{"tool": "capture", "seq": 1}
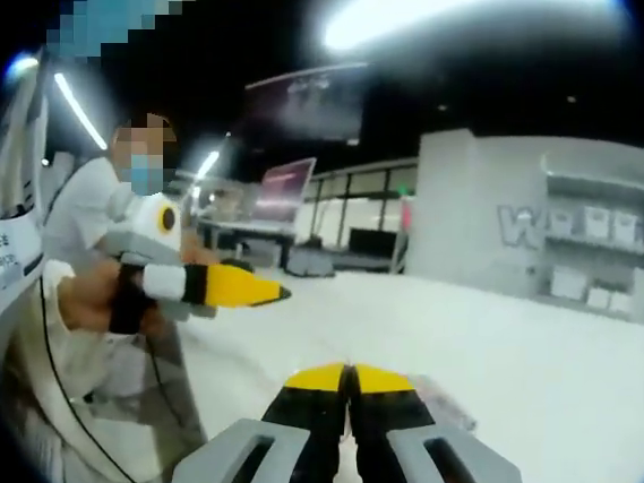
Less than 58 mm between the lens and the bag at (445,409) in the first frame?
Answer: No.
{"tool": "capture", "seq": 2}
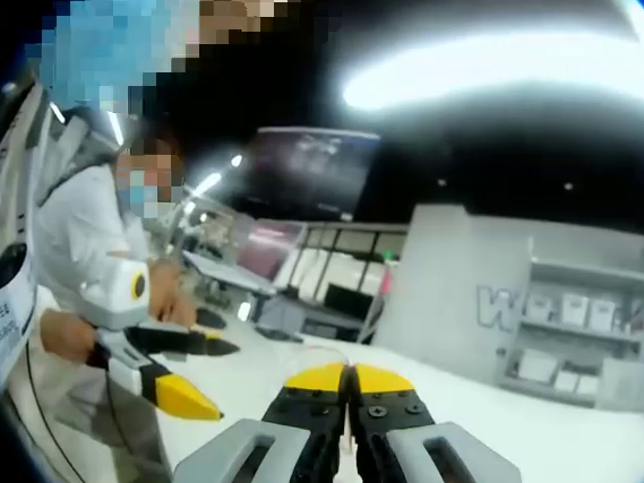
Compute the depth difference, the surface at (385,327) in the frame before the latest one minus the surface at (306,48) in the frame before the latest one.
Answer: Roughly -1538 mm.
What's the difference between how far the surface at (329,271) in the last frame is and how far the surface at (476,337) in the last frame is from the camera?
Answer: Roughly 2791 mm.
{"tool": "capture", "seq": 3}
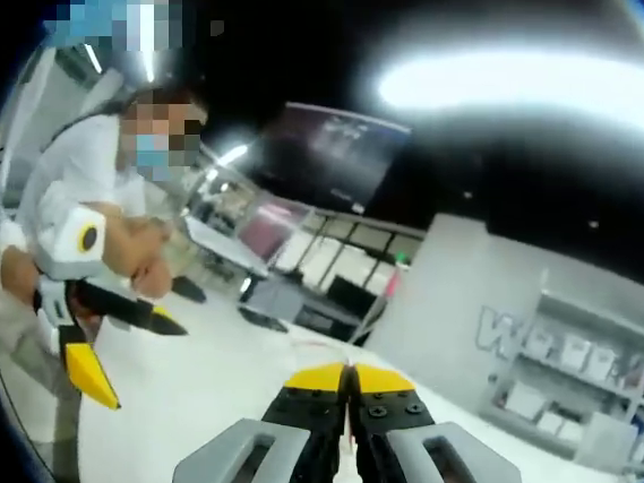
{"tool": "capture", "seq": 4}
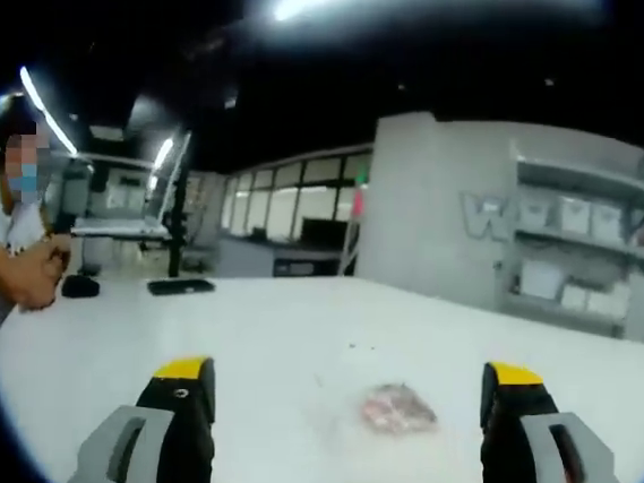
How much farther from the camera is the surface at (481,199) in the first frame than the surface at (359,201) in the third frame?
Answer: 1684 mm.
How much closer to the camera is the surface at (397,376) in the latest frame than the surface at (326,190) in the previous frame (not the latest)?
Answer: 450 mm.
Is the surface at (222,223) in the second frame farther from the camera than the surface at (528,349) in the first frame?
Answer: Yes.
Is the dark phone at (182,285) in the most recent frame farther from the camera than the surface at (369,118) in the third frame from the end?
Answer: No.
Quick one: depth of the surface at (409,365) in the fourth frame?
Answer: Roughly 316 mm.
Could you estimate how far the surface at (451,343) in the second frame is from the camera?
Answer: Roughly 2281 mm.
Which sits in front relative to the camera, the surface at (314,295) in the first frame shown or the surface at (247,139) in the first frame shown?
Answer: The surface at (314,295) in the first frame shown.
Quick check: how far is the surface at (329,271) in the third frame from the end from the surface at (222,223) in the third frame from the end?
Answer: Roughly 2989 mm.
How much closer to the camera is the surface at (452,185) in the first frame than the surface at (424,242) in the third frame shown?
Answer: 417 mm.
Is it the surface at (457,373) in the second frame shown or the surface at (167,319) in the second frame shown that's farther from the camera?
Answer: The surface at (457,373) in the second frame shown.
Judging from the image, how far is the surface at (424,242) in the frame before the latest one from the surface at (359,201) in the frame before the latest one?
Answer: Roughly 2676 mm.
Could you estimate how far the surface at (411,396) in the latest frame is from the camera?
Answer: Roughly 207 mm.
